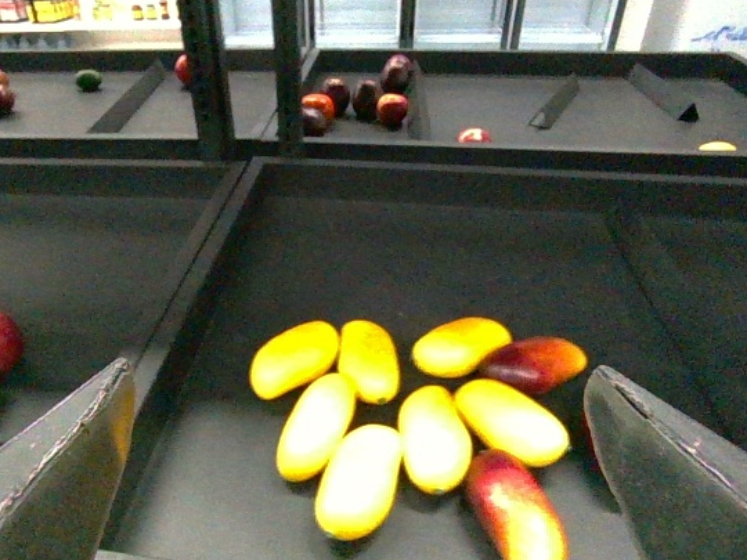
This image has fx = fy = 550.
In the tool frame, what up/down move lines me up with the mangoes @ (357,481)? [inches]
Move the gripper 13.5 in down.
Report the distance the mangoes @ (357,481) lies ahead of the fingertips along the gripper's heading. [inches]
Looks like 9.6 in.
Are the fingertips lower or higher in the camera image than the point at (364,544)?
In the camera image, the fingertips appear higher than the point at (364,544).
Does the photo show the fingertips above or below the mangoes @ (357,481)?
In the photo, the fingertips are above the mangoes @ (357,481).
